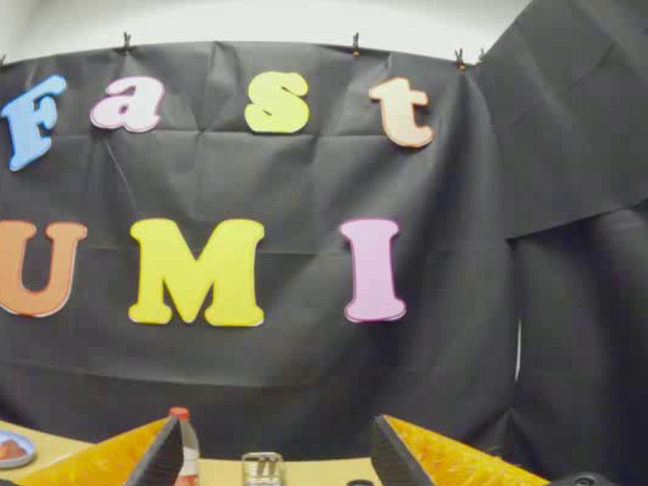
camera range to point [411, 81] ... 47 in.
point [455, 267] distance from viewpoint ... 41 in.
proximity winner point [268, 19] vs point [503, 97] ... Point [503, 97].
point [330, 100] camera depth ... 45 in.
3D dist point [111, 375] to point [435, 91] ... 55 in.
depth of point [111, 375] ... 33 in.
